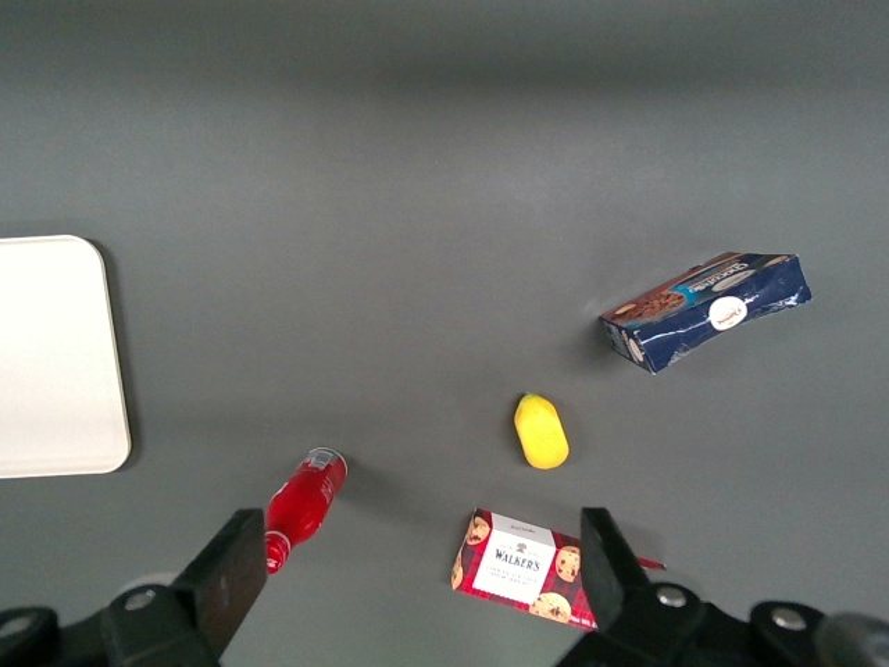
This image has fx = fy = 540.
If a box is put right beside the yellow fruit at (538, 427) on its right-hand side in the picture, is it horizontally closer to the bottle at (300, 503) than the yellow fruit at (538, 427) is?
1) yes
2) no
2
Wedging a spacer between the bottle at (300, 503) and the yellow fruit at (538, 427), should it be placed just left or right of the bottle at (300, 503) in the image?
1) left
2) right
2
